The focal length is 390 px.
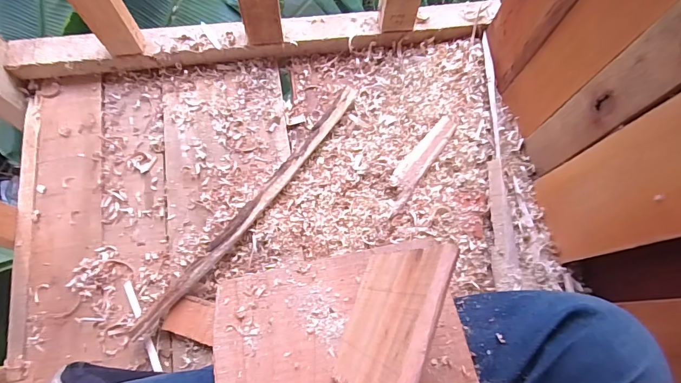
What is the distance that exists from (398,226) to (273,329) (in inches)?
10.24

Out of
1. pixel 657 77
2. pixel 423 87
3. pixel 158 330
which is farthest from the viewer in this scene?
pixel 423 87

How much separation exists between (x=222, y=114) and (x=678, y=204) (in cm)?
54.3

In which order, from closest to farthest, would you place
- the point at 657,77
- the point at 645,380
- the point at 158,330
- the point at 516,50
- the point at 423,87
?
the point at 645,380 < the point at 657,77 < the point at 158,330 < the point at 516,50 < the point at 423,87

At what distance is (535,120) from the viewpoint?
1.737ft

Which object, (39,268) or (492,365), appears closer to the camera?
(492,365)

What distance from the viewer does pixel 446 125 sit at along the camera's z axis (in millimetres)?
569

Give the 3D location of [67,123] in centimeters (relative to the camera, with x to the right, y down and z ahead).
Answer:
(-39.2, -9.8, 55.4)

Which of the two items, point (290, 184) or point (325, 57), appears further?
point (325, 57)

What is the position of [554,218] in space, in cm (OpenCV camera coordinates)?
(28.1, 3.6, 50.7)

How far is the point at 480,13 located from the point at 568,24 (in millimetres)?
196

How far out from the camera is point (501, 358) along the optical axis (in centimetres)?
31.2

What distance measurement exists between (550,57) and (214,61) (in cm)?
46.7

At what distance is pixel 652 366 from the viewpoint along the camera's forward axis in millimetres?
287

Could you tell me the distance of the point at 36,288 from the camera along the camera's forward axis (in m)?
0.489

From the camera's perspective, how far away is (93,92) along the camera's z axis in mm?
570

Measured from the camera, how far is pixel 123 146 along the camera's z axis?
55.3 cm

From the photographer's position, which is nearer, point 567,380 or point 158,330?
point 567,380

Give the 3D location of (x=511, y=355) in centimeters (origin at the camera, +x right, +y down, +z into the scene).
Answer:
(13.7, 13.1, 30.9)

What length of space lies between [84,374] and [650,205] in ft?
1.895

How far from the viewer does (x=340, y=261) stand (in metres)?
0.335

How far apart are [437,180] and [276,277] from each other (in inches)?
12.01

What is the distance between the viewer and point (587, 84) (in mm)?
428
